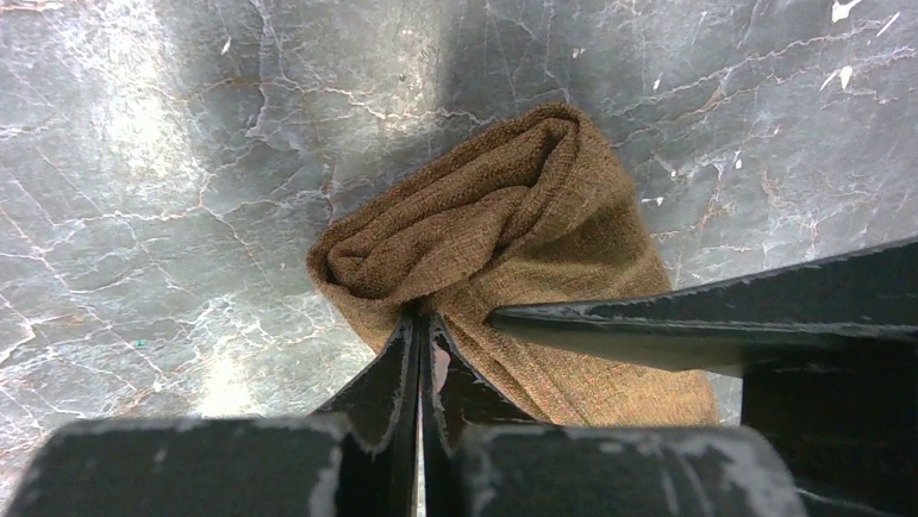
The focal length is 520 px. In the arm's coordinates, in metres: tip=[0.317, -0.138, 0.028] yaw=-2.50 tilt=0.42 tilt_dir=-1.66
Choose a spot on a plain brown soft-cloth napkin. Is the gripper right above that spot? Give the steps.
Plain brown soft-cloth napkin: at (509, 228)
Where the gripper would land: (403, 284)
Offset right in the picture ≈ 0.025 m
Offset up in the picture ≈ 0.028 m
Picture right, in the arm's axes = (cos(yaw), sin(yaw)) = (cos(-2.50), sin(-2.50)) = (-0.801, -0.598)
Picture up, in the arm's axes = (-sin(yaw), cos(yaw)) = (0.598, -0.801)
Move = offset right · picture right + offset up · picture up = 0.025 · (-0.801, -0.598) + 0.028 · (0.598, -0.801) = (-0.003, -0.037) m
New position = tip + move = (0.317, -0.138) + (-0.003, -0.037) = (0.314, -0.175) m
Distance to move = √((-0.003)² + (-0.037)²) = 0.037 m
Lined up (within 0.02 m)? 0.037 ≥ 0.02, so no
